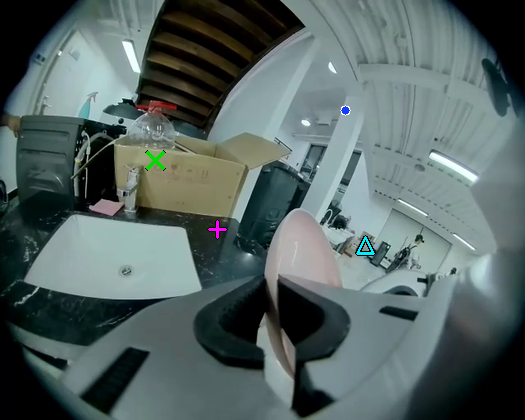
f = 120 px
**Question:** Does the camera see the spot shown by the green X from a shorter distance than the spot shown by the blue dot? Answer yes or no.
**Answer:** yes

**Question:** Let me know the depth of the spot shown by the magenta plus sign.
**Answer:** 20.0 in

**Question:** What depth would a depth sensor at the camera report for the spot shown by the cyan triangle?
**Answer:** 166.4 in

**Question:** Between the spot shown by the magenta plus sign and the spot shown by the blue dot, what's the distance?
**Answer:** 73.8 in

